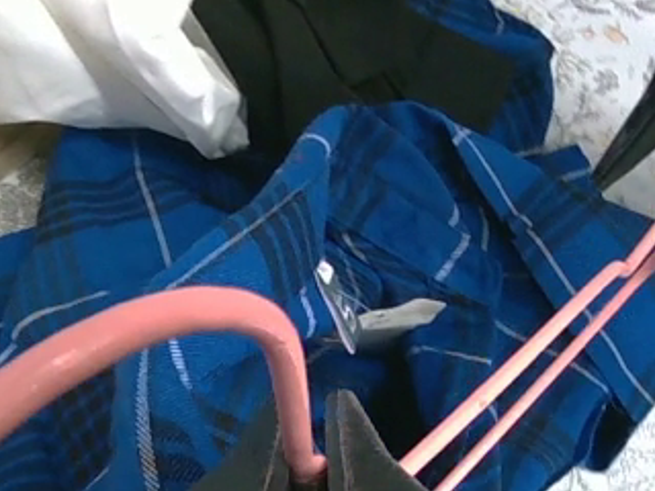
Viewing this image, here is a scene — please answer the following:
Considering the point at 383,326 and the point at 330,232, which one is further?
the point at 330,232

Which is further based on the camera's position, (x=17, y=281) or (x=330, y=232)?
(x=17, y=281)

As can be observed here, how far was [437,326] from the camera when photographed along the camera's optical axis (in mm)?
343

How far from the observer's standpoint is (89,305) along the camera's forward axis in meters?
0.373

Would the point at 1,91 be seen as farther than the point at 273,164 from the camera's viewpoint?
No

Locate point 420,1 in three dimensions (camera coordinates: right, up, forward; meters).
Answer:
(0.066, 0.171, 0.571)

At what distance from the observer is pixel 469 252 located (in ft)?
1.256

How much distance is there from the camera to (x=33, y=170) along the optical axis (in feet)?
1.651

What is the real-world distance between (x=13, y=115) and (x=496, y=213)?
256mm

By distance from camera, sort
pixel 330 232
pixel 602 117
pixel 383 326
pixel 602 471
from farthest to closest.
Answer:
pixel 602 117 → pixel 602 471 → pixel 330 232 → pixel 383 326

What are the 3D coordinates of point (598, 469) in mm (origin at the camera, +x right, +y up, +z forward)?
(158, -131, 455)

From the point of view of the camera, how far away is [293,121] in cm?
40.1

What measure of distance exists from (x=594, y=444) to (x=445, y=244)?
0.165 meters

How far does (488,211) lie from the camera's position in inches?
15.81

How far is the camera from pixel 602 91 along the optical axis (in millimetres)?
560

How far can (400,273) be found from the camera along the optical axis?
36.2 cm

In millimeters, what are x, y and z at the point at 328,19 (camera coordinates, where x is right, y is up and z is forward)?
(1, 119, 427)

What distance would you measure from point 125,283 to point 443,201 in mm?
156

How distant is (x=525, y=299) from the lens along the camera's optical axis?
410mm

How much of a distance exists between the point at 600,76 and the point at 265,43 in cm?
27.9

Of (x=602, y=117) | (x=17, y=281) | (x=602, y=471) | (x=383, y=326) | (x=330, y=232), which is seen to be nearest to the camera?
(x=383, y=326)

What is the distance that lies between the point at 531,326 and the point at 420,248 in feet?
0.264

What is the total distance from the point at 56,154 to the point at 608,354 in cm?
31.7
